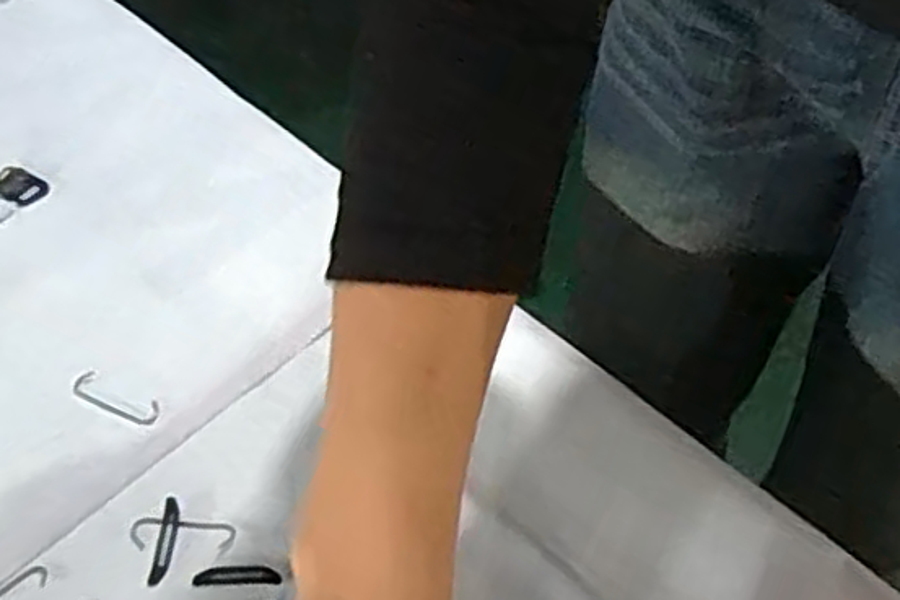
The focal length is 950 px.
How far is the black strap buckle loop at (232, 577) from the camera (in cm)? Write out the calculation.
Opposite edges: (193, 577), (282, 576)
True size ≈ 3.5 cm
Apparent size = √((282 − 193)² + (577 − 576)²) = 89 px
Distance = focal length × true size / apparent size = 950 × 3.5 / 89 = 37.4 cm
